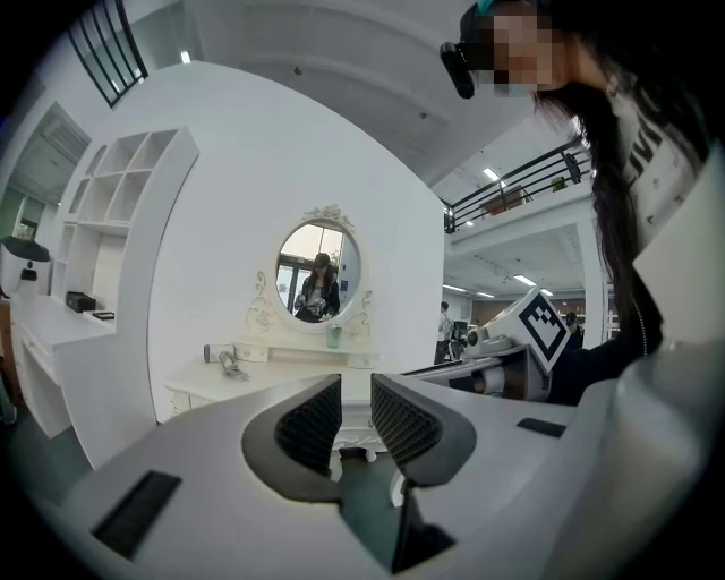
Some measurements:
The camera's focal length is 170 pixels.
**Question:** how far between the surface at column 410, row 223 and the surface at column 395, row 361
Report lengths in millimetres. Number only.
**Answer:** 906

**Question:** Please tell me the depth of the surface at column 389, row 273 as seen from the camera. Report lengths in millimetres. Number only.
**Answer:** 996

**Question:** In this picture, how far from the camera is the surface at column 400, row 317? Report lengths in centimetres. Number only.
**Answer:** 100.5

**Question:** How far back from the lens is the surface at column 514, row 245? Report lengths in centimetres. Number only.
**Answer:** 219.8

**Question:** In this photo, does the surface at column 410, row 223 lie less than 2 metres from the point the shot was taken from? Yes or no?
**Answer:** Yes.

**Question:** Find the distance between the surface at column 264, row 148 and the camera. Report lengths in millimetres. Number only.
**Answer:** 788

